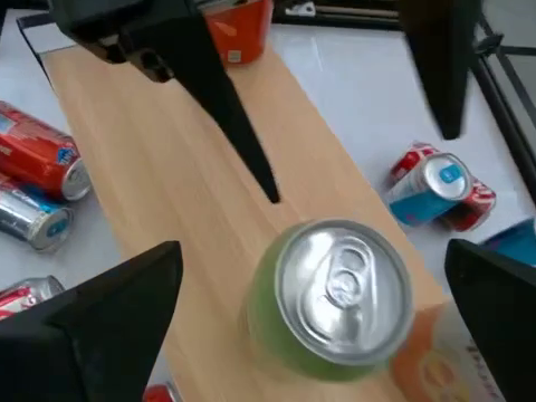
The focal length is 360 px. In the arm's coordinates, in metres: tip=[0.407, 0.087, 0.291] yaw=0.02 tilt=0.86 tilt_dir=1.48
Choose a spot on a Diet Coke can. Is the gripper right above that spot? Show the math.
Diet Coke can: at (27, 294)
Going straight down, the gripper lands at: (305, 276)
Error right in the image ≈ -0.192 m
Error up in the image ≈ 0.036 m, ignoring height (the point only appears below the landing spot because of the viewpoint)
Image right, in the arm's axes = (cos(yaw), sin(yaw)) = (cos(0.02), sin(0.02)) = (1.000, 0.020)
Image up, in the arm's axes = (-sin(yaw), cos(yaw)) = (-0.020, 1.000)
Move = error right · image right + error up · image up = -0.192 · (1.000, 0.020) + 0.036 · (-0.020, 1.000) = (-0.193, 0.032) m
Target = tip + move = (0.407, 0.087) + (-0.193, 0.032) = (0.214, 0.119) m
Distance to move = √((-0.193)² + 0.032²) = 0.196 m
Lined up (within 0.02 m)? 0.196 ≥ 0.02, so no
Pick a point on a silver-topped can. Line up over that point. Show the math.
Silver-topped can: at (433, 188)
Going straight down, the gripper lands at: (305, 276)
Error right in the image ≈ 0.153 m
Error up in the image ≈ 0.131 m
Image right, in the arm's axes = (cos(yaw), sin(yaw)) = (cos(0.02), sin(0.02)) = (1.000, 0.020)
Image up, in the arm's axes = (-sin(yaw), cos(yaw)) = (-0.020, 1.000)
Move = error right · image right + error up · image up = 0.153 · (1.000, 0.020) + 0.131 · (-0.020, 1.000) = (0.150, 0.134) m
Target = tip + move = (0.407, 0.087) + (0.150, 0.134) = (0.557, 0.221) m
Distance to move = √(0.150² + 0.134²) = 0.201 m
Lined up to begin with (within 0.02 m)? 0.201 ≥ 0.02, so no
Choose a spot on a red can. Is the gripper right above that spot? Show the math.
Red can: at (468, 213)
Going straight down, the gripper lands at: (305, 276)
Error right in the image ≈ 0.247 m
Error up in the image ≈ 0.153 m
Image right, in the arm's axes = (cos(yaw), sin(yaw)) = (cos(0.02), sin(0.02)) = (1.000, 0.020)
Image up, in the arm's axes = (-sin(yaw), cos(yaw)) = (-0.020, 1.000)
Move = error right · image right + error up · image up = 0.247 · (1.000, 0.020) + 0.153 · (-0.020, 1.000) = (0.244, 0.158) m
Target = tip + move = (0.407, 0.087) + (0.244, 0.158) = (0.651, 0.245) m
Distance to move = √(0.244² + 0.158²) = 0.291 m
Lined up (within 0.02 m)? 0.291 ≥ 0.02, so no
